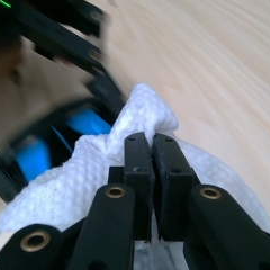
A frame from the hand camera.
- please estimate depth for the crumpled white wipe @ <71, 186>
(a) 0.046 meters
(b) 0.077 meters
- b
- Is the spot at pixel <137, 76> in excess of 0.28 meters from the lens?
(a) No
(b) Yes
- a
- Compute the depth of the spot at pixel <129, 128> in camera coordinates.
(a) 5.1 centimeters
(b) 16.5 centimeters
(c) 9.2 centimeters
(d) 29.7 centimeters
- c
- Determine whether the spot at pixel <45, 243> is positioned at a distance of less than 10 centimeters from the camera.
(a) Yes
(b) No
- a
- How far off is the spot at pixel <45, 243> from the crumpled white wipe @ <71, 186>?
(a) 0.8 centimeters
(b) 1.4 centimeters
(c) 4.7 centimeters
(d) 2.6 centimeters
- d
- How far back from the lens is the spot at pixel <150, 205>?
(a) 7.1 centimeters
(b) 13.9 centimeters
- a
